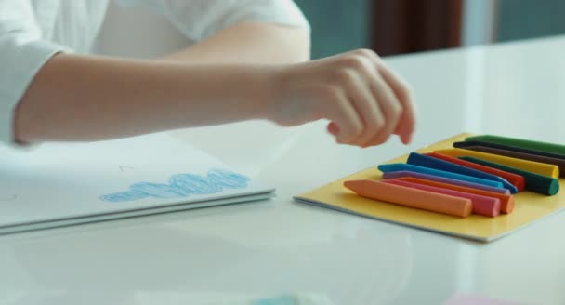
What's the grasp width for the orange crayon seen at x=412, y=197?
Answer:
1 cm
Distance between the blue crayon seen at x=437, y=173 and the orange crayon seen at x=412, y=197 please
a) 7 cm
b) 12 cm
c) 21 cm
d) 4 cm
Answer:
d) 4 cm
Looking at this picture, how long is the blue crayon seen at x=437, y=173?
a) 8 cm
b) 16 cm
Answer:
a) 8 cm
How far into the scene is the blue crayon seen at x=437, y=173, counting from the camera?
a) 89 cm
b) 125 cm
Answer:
a) 89 cm
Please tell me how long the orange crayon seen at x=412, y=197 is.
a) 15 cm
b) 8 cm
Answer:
b) 8 cm
